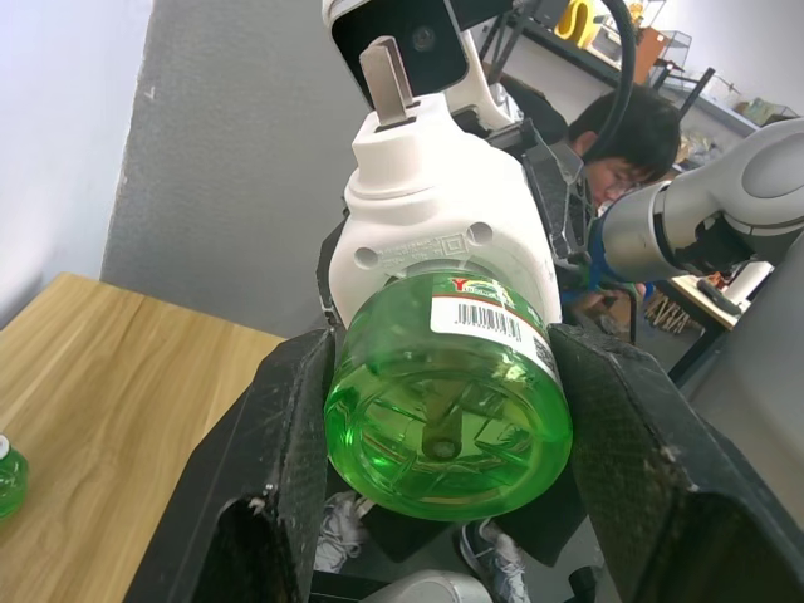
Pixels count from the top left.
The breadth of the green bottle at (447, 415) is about 1.6 inches.
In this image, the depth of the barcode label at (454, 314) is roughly 3.4 inches.
